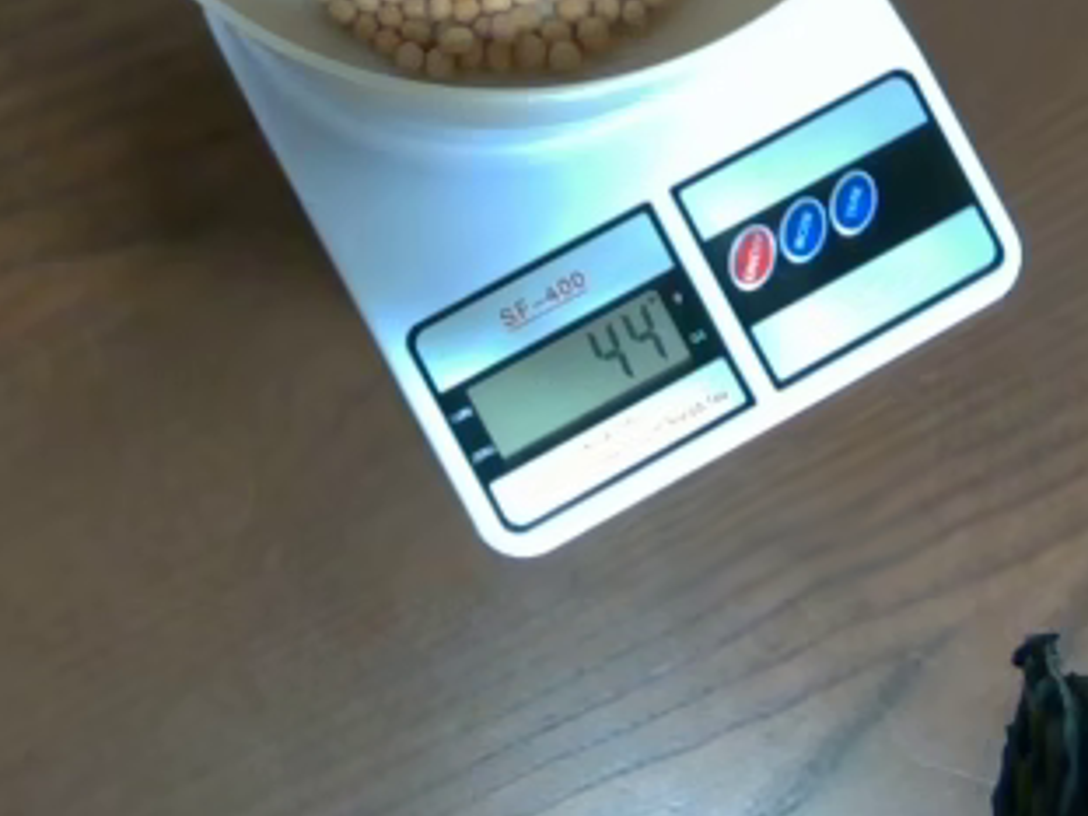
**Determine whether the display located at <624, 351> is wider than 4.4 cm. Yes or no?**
No

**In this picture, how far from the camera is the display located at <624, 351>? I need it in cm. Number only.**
27.2

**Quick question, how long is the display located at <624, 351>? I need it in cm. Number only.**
5.2

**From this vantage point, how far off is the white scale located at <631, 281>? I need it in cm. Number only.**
27.3

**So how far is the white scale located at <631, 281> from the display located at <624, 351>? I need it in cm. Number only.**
1.7

